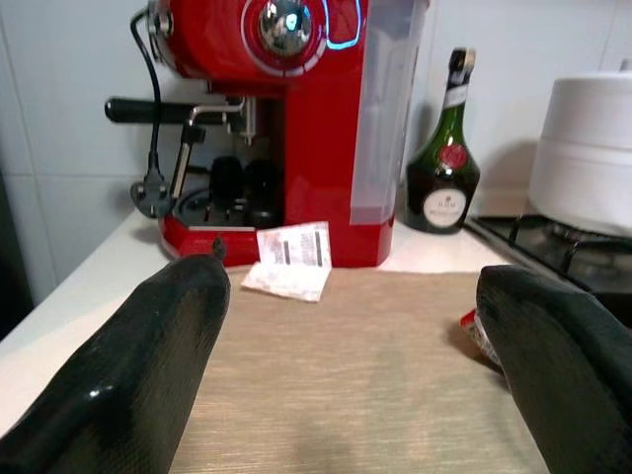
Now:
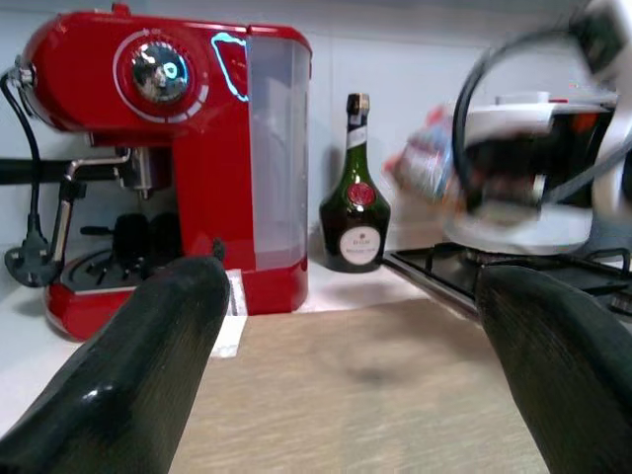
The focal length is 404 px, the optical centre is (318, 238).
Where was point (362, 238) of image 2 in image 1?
[448, 201]
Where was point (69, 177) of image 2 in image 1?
[191, 122]
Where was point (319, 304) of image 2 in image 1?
[401, 262]
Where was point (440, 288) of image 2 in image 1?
[524, 260]
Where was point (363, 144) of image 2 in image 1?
[462, 104]
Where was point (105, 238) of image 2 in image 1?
[202, 177]
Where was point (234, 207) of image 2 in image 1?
[336, 163]
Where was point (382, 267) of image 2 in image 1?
[462, 231]
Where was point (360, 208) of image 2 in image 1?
[450, 171]
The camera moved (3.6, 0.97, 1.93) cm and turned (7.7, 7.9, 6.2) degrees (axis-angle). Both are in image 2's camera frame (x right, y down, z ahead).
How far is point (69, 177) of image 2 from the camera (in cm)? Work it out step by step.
In image 1: (191, 122)
Lens distortion: small
Corrected for the turn = (191, 122) rotated by (-7.7, -7.9, -6.2) degrees = (122, 192)
Shift in x = 122 - 69 = 53 px
Pixels from centre = 122 - 318 = -196 px
Depth = (focal length × move right - pixels from centre × move ahead) / shift = (404 × 3.6 - (-196) × 1.93) / 53 = (1454.4 - (-378.28)) / 53 = 1832.68 / 53 = 34.6 cm
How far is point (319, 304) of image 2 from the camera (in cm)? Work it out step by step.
In image 1: (401, 262)
Lens distortion: small
Corrected for the turn = (401, 262) rotated by (-7.7, -7.9, -6.2) degrees = (350, 310)
Shift in x = 350 - 319 = 31 px
Pixels from centre = 350 - 318 = 32 px
Depth = (focal length × move right - pixels from centre × move ahead) / shift = (404 × 3.6 - 32 × 1.93) / 31 = (1454.4 - 61.76) / 31 = 1392.64 / 31 = 44.9 cm
